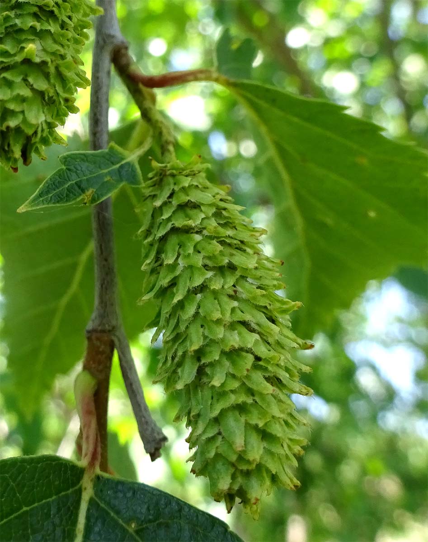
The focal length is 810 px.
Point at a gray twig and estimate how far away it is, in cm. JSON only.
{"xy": [138, 399], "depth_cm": 6.4}
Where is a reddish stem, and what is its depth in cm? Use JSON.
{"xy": [172, 78], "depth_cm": 7.3}
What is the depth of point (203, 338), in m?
0.059
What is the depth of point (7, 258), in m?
0.085
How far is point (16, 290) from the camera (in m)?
0.088
